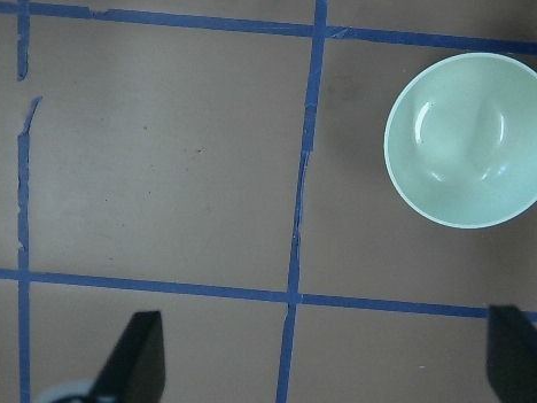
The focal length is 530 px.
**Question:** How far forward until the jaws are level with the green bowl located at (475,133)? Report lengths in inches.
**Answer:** 11.6 in

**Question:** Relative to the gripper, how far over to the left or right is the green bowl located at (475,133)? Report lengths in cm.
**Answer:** right 15.0 cm

